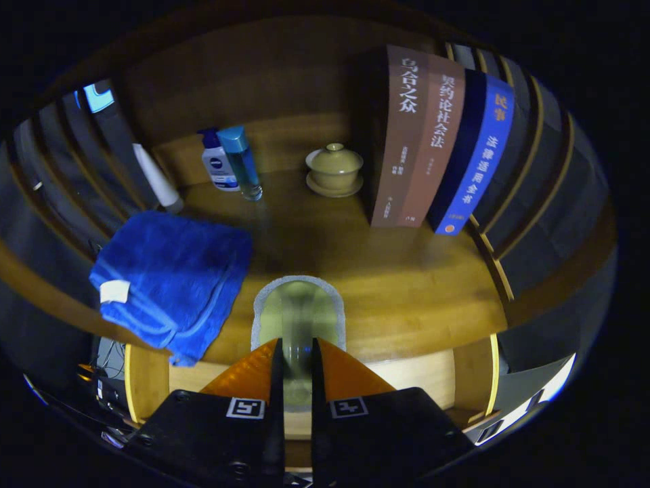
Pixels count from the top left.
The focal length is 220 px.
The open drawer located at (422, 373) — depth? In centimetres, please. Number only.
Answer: 26.4
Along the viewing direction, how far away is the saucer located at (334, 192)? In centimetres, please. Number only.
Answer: 31.7
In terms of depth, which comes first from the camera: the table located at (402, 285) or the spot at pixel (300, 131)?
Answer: table located at (402, 285)
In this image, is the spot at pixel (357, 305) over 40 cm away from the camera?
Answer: no
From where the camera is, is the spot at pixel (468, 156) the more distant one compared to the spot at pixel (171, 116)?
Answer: no
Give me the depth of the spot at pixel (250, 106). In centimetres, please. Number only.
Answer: 25.7
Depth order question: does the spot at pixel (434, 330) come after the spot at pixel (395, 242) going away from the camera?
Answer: no
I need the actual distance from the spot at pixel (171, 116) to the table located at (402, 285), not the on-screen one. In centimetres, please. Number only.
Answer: 44.0
